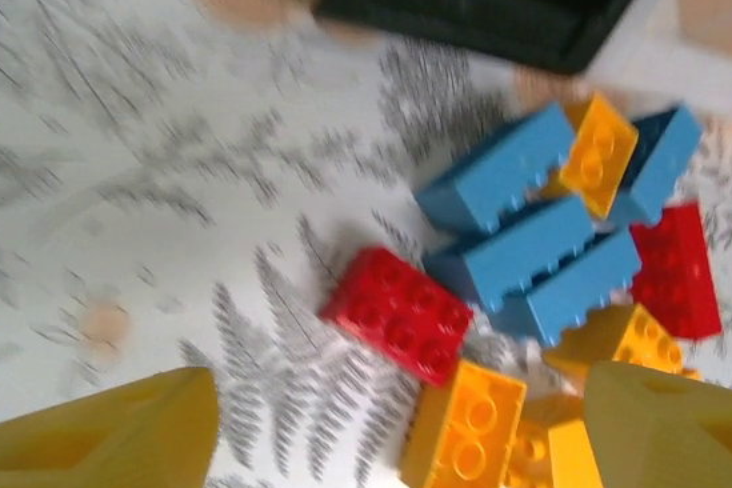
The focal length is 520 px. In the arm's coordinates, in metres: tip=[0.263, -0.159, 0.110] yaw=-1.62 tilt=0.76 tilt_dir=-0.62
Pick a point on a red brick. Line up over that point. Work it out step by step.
Red brick: pixel (398, 312)
Where the gripper would land: (270, 340)
Error right in the image ≈ 0.040 m
Error up in the image ≈ 0.009 m
Image right, in the arm's axes = (cos(yaw), sin(yaw)) = (cos(-1.62), sin(-1.62)) = (-0.049, -0.999)
Image up, in the arm's axes = (-sin(yaw), cos(yaw)) = (0.999, -0.049)
Move = error right × image right + error up × image up = 0.040 × (-0.049, -0.999) + 0.009 × (0.999, -0.049) = (0.007, -0.040) m
New position = tip + move = (0.263, -0.159) + (0.007, -0.040) = (0.270, -0.199) m
Length of the move = √(0.007² + (-0.040)²) = 0.041 m
Lined up already (within 0.02 m)? 0.041 ≥ 0.02, so no
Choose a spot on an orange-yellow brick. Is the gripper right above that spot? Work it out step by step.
Orange-yellow brick: pixel (467, 435)
Where the gripper would land: (270, 340)
Error right in the image ≈ 0.068 m
Error up in the image ≈ -0.036 m
Image right, in the arm's axes = (cos(yaw), sin(yaw)) = (cos(-1.62), sin(-1.62)) = (-0.049, -0.999)
Image up, in the arm's axes = (-sin(yaw), cos(yaw)) = (0.999, -0.049)
Move = error right × image right + error up × image up = 0.068 × (-0.049, -0.999) + (-0.036) × (0.999, -0.049) = (-0.039, -0.066) m
New position = tip + move = (0.263, -0.159) + (-0.039, -0.066) = (0.224, -0.225) m
Length of the move = √((-0.039)² + (-0.066)²) = 0.077 m
Lined up (within 0.02 m)? 0.077 ≥ 0.02, so no
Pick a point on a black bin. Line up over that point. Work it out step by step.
Black bin: pixel (495, 4)
Where the gripper would land: (270, 340)
Error right in the image ≈ 0.069 m
Error up in the image ≈ 0.121 m
Image right, in the arm's axes = (cos(yaw), sin(yaw)) = (cos(-1.62), sin(-1.62)) = (-0.049, -0.999)
Image up, in the arm's axes = (-sin(yaw), cos(yaw)) = (0.999, -0.049)
Move = error right × image right + error up × image up = 0.069 × (-0.049, -0.999) + 0.121 × (0.999, -0.049) = (0.117, -0.075) m
New position = tip + move = (0.263, -0.159) + (0.117, -0.075) = (0.380, -0.234) m
Length of the move = √(0.117² + (-0.075)²) = 0.139 m
Lined up already (within 0.02 m)? 0.139 ≥ 0.02, so no
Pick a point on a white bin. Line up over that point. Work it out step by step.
White bin: pixel (688, 52)
Where the gripper would land: (270, 340)
Error right in the image ≈ 0.181 m
Error up in the image ≈ 0.124 m
Image right, in the arm's axes = (cos(yaw), sin(yaw)) = (cos(-1.62), sin(-1.62)) = (-0.049, -0.999)
Image up, in the arm's axes = (-sin(yaw), cos(yaw)) = (0.999, -0.049)
Move = error right × image right + error up × image up = 0.181 × (-0.049, -0.999) + 0.124 × (0.999, -0.049) = (0.115, -0.187) m
New position = tip + move = (0.263, -0.159) + (0.115, -0.187) = (0.378, -0.346) m
Length of the move = √(0.115² + (-0.187)²) = 0.220 m
Lined up already (within 0.02 m)? 0.220 ≥ 0.02, so no
